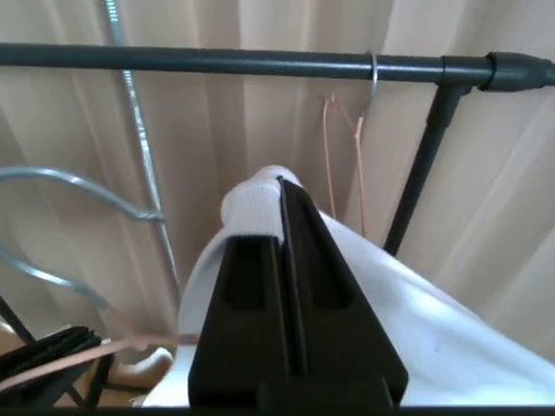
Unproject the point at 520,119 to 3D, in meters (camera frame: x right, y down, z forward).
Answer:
(0.361, -0.132, 0.585)

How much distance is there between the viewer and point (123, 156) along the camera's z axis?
25.08 inches

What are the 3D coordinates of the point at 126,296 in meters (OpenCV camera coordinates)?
(-0.421, 0.246, 1.006)

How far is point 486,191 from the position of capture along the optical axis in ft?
2.290

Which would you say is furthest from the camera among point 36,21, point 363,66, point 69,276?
point 69,276

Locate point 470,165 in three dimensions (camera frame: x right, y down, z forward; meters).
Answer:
(0.324, -0.072, 0.660)

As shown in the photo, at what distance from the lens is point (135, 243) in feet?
2.708

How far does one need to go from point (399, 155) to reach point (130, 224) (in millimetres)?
548

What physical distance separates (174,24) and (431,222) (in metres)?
0.594

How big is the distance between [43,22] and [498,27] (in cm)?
59.9

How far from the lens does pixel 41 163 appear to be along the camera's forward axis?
65.0cm

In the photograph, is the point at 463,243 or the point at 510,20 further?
the point at 463,243

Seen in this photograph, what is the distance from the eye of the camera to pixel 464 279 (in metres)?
0.882

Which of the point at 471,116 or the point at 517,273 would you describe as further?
the point at 517,273

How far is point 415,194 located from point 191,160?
383 mm

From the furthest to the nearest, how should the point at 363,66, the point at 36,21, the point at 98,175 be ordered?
the point at 98,175, the point at 36,21, the point at 363,66

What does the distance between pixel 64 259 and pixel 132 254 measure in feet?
0.611

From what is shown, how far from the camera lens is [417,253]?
82.6 cm

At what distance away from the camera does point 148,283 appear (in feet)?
3.115

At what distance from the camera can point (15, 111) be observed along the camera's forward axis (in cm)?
57.7

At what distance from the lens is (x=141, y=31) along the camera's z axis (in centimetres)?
49.7

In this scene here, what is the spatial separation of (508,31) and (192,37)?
414 mm

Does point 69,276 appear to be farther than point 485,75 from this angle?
Yes
